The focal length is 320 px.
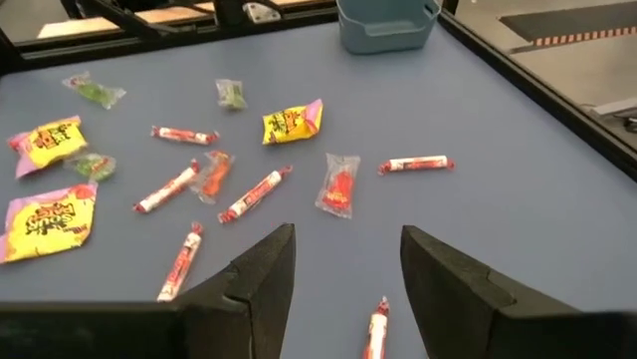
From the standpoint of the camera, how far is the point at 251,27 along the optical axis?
56.4 centimetres

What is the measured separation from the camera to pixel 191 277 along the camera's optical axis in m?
0.276

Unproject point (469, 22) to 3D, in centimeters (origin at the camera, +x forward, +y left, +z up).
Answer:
(252.3, -117.2, 124.4)

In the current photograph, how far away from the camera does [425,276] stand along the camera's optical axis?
0.283ft

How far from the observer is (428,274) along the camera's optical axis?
0.276 feet

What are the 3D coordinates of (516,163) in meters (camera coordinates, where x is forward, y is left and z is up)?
(0.358, -0.218, 0.020)

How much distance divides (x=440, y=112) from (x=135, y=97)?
41.9cm

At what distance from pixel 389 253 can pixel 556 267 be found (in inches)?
5.65

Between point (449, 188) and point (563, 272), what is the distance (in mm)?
119

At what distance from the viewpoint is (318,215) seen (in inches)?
12.45

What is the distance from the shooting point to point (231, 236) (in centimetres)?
30.2

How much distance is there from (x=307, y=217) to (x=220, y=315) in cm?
27.1

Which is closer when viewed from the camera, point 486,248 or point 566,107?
point 486,248

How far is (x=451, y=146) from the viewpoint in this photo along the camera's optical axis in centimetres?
37.8

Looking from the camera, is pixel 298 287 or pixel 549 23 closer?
pixel 298 287

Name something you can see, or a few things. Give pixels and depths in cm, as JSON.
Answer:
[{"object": "stick", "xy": [375, 329], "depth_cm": 23.8}]

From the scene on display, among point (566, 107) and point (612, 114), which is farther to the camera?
point (612, 114)

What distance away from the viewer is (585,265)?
0.911 feet
